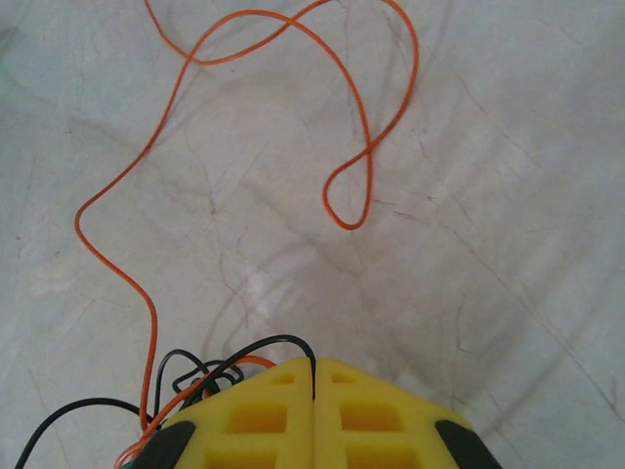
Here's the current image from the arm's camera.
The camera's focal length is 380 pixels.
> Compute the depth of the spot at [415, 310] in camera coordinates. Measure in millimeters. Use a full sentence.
From where the picture was taken, the spot at [415, 310] is about 124 millimeters away.
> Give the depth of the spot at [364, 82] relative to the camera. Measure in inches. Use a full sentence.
The camera is separated from the spot at [364, 82] by 5.9 inches.
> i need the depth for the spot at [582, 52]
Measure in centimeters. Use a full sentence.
The z-distance from the camera to the spot at [582, 52] is 12.2 centimeters.
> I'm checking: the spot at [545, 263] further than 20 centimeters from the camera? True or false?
False
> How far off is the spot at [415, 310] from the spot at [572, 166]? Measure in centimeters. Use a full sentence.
The Euclidean distance from the spot at [572, 166] to the spot at [415, 310] measures 6.5 centimeters.
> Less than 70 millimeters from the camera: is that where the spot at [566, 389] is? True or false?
False
